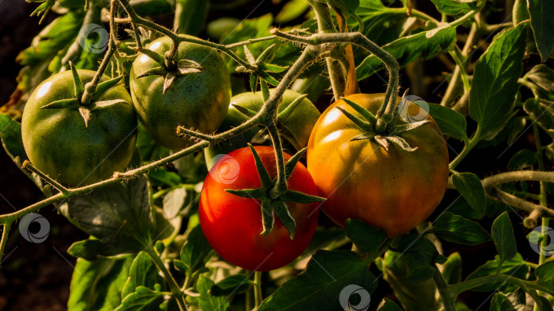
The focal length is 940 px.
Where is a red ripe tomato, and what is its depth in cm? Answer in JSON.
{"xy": [245, 213], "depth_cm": 53.4}
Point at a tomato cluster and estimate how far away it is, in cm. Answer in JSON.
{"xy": [230, 161], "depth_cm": 54.9}
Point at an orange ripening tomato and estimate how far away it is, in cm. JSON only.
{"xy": [377, 168], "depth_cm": 51.6}
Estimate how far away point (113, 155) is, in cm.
56.4
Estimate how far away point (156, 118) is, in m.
0.557
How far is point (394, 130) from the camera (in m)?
0.520
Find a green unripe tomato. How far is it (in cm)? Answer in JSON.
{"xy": [77, 138], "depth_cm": 55.1}
